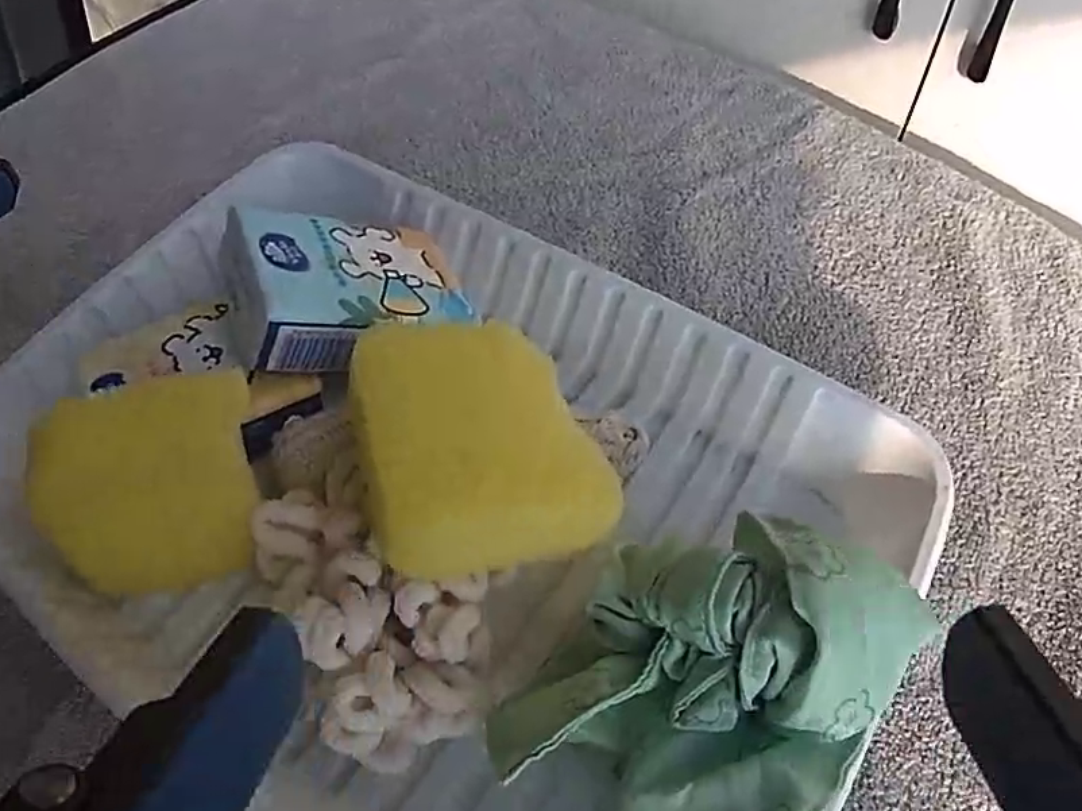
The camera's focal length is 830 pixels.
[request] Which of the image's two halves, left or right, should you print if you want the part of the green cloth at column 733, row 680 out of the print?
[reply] left
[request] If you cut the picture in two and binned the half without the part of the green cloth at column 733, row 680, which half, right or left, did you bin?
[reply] left
